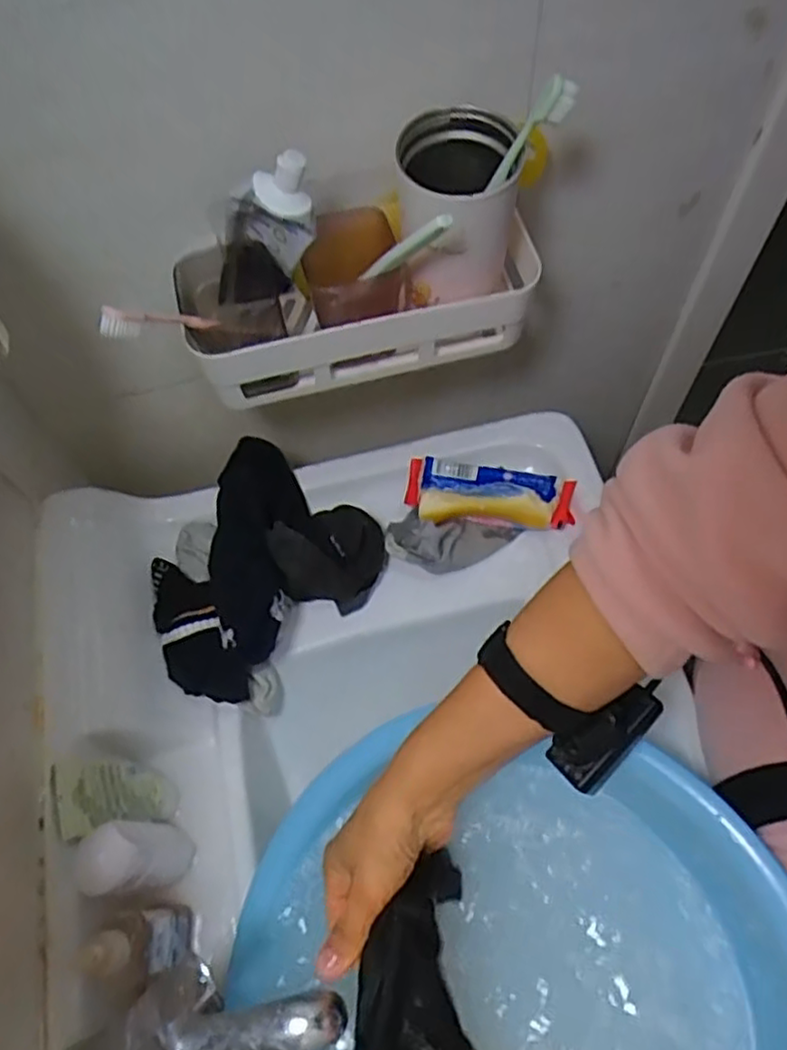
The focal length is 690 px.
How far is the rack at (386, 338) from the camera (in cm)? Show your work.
Edge pixels: (182, 333), (532, 296)
Physical size ~ 25.7 cm
Apparent size = sqrt((532 - 182)**2 + (333 - 296)**2) = 352 px
Distance from the camera = focal length * physical size / apparent size = 690 * 25.7 / 352 = 50.4 cm
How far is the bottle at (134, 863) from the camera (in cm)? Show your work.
Edge pixels: (72, 861), (195, 852)
Physical size ~ 8.2 cm
Apparent size = sqrt((195 - 72)**2 + (861 - 852)**2) = 123 px
Distance from the camera = focal length * physical size / apparent size = 690 * 8.2 / 123 = 46.0 cm
